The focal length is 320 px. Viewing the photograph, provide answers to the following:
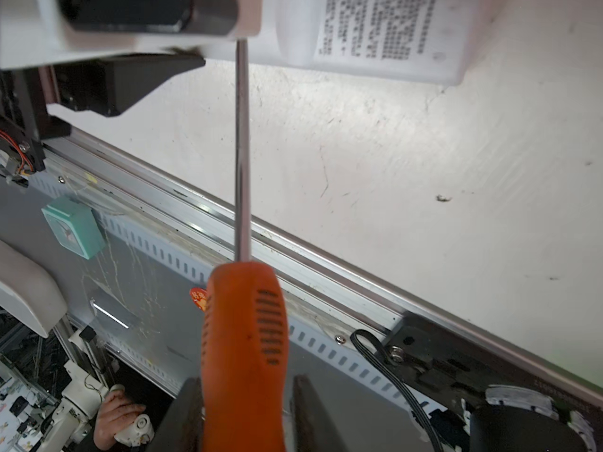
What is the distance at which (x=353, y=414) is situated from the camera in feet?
1.24

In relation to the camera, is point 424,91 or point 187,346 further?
point 187,346

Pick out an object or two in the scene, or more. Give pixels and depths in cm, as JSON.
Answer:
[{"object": "screwdriver", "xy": [242, 323], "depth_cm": 7.7}]

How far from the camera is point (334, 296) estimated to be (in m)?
0.28

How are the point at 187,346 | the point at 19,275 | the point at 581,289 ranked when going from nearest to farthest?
the point at 581,289 < the point at 187,346 < the point at 19,275

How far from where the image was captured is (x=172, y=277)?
1.196ft

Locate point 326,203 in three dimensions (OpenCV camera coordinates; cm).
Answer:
(1.6, -1.5, 22.6)

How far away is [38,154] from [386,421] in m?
0.47

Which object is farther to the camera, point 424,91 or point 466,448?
point 466,448

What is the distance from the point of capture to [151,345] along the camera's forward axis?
532mm

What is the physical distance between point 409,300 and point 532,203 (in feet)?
0.36

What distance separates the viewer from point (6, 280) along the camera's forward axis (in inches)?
19.67

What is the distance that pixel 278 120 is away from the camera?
0.20m

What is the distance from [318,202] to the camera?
0.23m

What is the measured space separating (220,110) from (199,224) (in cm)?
11.7

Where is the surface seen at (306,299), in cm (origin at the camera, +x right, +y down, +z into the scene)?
(0.2, 6.3, 29.5)

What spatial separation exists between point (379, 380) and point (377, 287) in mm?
112

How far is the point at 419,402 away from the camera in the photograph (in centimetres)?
31.8
